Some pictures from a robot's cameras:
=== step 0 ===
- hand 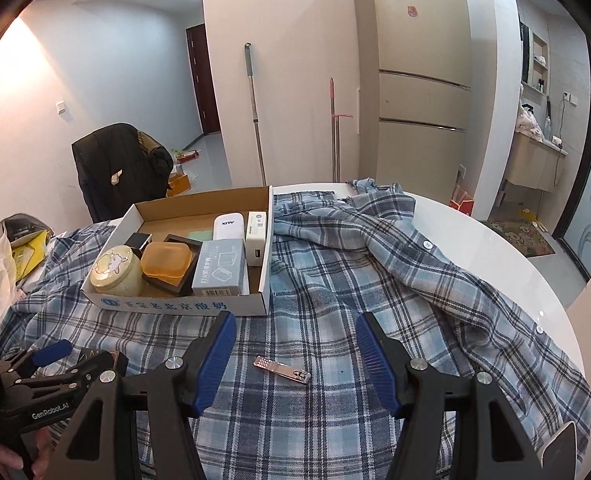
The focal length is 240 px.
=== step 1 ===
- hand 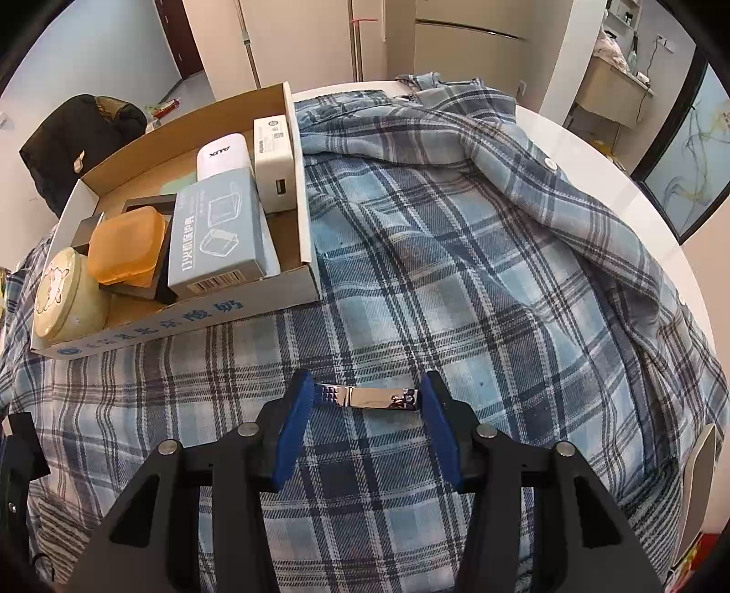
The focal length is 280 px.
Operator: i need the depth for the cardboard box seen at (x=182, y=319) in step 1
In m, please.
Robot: 0.118
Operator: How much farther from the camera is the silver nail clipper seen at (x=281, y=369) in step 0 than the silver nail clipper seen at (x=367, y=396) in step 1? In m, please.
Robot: 0.060
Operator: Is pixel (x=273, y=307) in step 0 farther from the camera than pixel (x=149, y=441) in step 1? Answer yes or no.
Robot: yes
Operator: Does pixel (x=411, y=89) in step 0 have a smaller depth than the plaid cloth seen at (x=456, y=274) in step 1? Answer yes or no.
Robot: no
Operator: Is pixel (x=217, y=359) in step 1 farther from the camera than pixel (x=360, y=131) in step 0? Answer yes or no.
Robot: no
